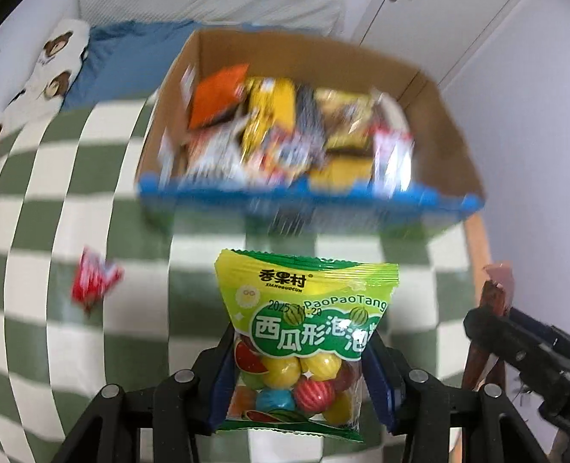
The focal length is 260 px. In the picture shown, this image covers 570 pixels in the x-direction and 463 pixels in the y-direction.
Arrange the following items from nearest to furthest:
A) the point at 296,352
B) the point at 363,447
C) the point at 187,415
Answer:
the point at 187,415, the point at 296,352, the point at 363,447

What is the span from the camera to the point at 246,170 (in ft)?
0.877

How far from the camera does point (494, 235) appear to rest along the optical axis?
1316 mm

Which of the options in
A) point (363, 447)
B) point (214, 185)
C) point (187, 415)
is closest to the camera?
point (187, 415)

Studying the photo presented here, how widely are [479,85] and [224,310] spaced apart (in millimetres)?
2080

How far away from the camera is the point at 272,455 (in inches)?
7.99

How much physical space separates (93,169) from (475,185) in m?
0.450

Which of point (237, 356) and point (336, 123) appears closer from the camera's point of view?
point (237, 356)

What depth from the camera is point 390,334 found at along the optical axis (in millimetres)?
264

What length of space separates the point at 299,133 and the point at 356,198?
0.479ft

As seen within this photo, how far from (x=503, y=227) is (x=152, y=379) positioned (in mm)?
1835

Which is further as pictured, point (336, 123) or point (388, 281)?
point (336, 123)

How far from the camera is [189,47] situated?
25.3 cm

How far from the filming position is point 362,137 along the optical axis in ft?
0.997

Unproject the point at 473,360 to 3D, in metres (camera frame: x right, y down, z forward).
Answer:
(0.100, 0.067, 0.101)

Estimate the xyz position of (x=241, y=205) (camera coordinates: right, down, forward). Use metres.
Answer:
(-0.034, -0.020, 0.200)

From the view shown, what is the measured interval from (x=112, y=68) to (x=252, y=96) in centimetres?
101.5

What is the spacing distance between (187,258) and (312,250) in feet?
0.437

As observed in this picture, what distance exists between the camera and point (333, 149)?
0.995 feet

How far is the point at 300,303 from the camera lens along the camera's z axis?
9.2 cm

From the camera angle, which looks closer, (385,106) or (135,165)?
(135,165)

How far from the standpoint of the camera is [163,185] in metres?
0.169

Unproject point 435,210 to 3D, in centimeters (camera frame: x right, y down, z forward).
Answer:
(14.1, -2.3, 21.8)
